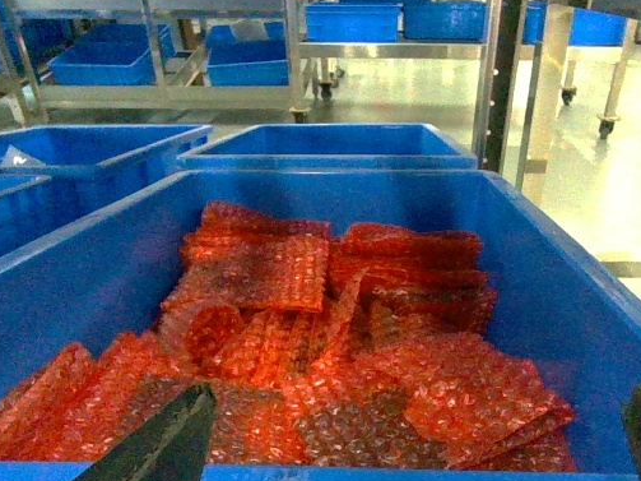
How far in front of the tool tip does the big blue bin at pixel (93, 281) sit along the tool axis, ignoring sideways offset? Use a full sentence. Answer: Depth-wise, along the approach, the big blue bin at pixel (93, 281) lies in front of the fingers by 238 mm.
Could you work out how far sideways the hand needs to shift to line up with the big blue bin at pixel (93, 281)? Use a full sentence. Answer: The lateral offset of the big blue bin at pixel (93, 281) from the gripper fingertips is 212 mm left.
